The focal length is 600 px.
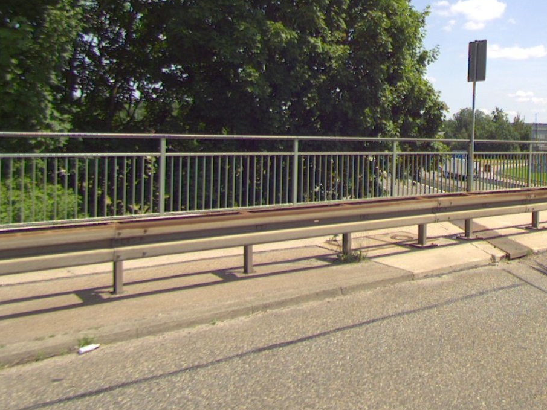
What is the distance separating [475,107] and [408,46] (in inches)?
145

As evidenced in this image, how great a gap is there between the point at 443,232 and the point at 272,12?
22.7ft

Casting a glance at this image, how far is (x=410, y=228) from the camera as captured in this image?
8.97 meters

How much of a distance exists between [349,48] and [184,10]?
4285 millimetres

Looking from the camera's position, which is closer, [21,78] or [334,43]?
[21,78]

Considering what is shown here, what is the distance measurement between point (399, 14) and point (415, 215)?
7.02m

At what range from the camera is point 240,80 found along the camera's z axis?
12065 millimetres

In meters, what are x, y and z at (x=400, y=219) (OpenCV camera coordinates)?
(1.53, 0.17, 7.09)

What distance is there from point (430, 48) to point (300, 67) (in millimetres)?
4982

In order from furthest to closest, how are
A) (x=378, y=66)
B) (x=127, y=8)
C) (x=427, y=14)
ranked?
(x=127, y=8)
(x=427, y=14)
(x=378, y=66)

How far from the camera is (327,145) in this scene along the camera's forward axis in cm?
1348

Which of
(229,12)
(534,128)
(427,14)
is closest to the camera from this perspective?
(229,12)

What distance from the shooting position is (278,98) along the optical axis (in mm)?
13226

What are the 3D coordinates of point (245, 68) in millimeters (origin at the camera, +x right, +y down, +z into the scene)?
(-526, -2573, 11777)

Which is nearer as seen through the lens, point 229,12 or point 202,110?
point 229,12

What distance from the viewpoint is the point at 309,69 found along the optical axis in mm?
12614

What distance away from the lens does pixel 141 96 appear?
61.6 ft

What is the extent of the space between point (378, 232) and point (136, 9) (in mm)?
11922

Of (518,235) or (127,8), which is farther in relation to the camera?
(127,8)

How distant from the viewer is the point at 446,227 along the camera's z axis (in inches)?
353

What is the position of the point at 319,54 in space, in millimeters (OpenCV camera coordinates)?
(1020, -3191, 12980)

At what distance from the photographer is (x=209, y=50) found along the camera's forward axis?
561 inches

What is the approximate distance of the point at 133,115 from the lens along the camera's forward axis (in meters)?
20.1
